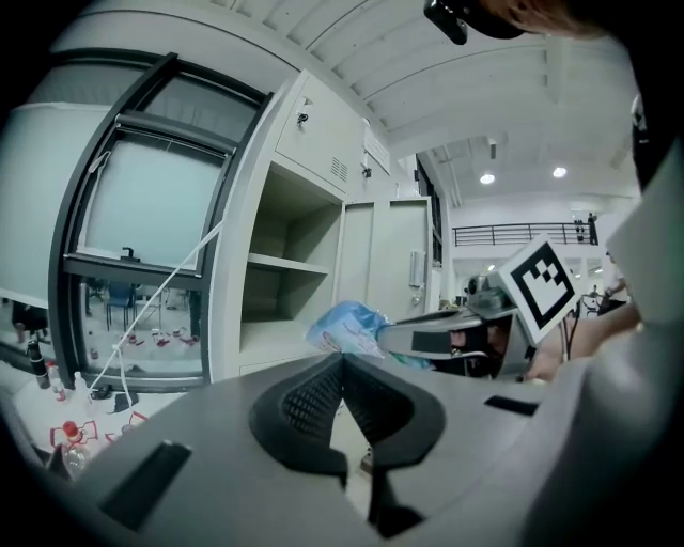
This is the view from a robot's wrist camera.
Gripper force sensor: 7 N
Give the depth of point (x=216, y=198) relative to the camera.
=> 74.6 cm
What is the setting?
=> It is a white indoor room with a metal cabinet beside dark-framed windows.
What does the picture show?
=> A wide-angle view from a gripper shows a pale metal cabinet with open shelves, a blue plastic bag held near it by another gripper, and dark-framed windows to the left.
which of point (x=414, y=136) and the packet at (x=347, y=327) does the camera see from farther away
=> Point (x=414, y=136)
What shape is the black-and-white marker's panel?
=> Square, tilted like a diamond
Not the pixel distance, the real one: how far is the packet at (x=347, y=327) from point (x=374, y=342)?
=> 3.5 cm
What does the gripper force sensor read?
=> 7 N
